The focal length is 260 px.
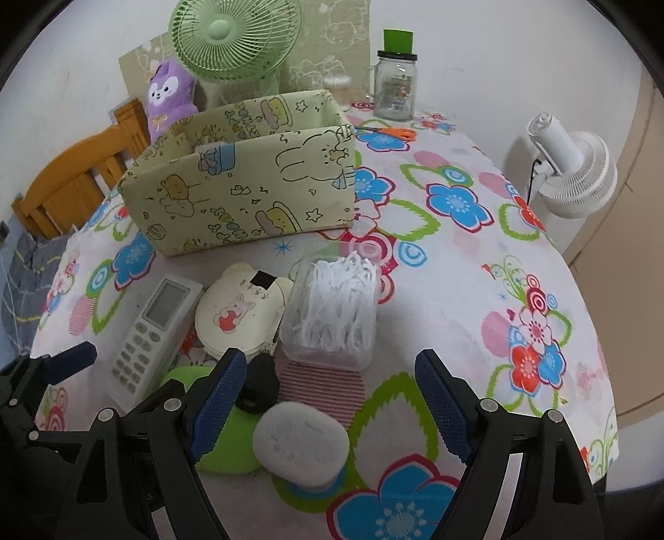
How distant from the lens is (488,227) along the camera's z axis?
22.9 centimetres

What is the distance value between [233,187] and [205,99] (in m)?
0.50

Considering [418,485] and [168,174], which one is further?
[168,174]

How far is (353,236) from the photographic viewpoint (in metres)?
0.23

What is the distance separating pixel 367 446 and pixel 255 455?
2.58 inches

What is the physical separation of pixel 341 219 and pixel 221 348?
0.14m

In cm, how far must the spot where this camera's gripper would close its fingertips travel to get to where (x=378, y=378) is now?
4.6

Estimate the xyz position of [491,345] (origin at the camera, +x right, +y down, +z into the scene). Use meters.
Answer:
(0.120, 0.045, 0.159)

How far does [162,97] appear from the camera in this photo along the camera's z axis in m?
0.34

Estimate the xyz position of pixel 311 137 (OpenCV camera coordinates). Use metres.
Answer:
(-0.012, -0.098, 0.150)

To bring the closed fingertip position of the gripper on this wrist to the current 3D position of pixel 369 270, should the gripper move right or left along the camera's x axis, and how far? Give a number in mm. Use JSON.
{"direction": "right", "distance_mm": 27}

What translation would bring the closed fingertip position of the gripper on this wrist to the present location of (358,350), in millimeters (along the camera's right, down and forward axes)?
(16, 4, 23)

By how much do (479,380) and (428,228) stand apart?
0.477ft

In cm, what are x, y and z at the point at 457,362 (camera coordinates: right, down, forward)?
(8.8, 5.4, 15.5)

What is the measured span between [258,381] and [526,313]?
8.49 inches

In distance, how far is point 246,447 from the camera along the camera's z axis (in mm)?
125

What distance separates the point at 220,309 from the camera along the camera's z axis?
0.18 meters

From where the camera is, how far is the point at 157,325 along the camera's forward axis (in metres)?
0.16

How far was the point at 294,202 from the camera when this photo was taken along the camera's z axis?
19.2cm

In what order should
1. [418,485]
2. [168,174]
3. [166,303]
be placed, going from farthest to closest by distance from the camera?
1. [166,303]
2. [168,174]
3. [418,485]

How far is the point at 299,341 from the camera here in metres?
0.16

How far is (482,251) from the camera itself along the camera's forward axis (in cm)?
20.9

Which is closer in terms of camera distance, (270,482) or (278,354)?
(270,482)

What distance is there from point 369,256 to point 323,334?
0.274 feet

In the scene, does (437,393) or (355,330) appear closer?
(437,393)

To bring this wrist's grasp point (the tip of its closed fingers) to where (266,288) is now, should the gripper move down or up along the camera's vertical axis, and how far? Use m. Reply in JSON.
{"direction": "up", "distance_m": 0.033}

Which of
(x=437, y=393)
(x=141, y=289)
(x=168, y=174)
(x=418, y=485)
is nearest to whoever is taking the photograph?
(x=437, y=393)
